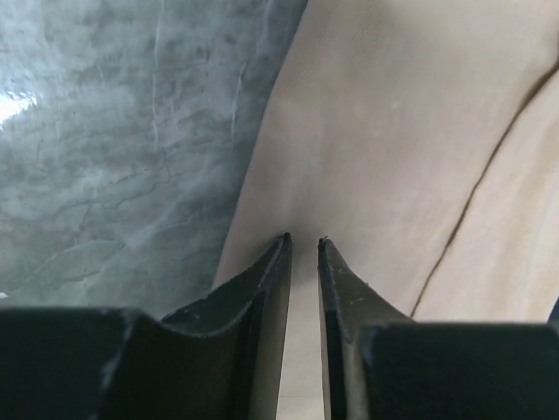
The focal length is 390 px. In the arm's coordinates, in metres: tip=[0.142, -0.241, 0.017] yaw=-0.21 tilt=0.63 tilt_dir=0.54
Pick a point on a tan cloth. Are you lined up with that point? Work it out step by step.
Tan cloth: pixel (401, 137)
Going straight down, the gripper lands at: (300, 241)
Gap right in the picture ≈ 0.043 m
Gap up in the picture ≈ 0.036 m
Picture right, in the arm's axes = (cos(yaw), sin(yaw)) = (cos(-0.21), sin(-0.21)) = (0.978, -0.208)
Picture up, in the arm's axes = (-sin(yaw), cos(yaw)) = (0.208, 0.978)
Move = gap right · picture right + gap up · picture up = 0.043 · (0.978, -0.208) + 0.036 · (0.208, 0.978) = (0.050, 0.026) m
Target = tip + move = (0.142, -0.241) + (0.050, 0.026) = (0.192, -0.215) m
Distance to move = √(0.050² + 0.026²) = 0.056 m
Lined up (within 0.02 m)? 0.056 ≥ 0.02, so no
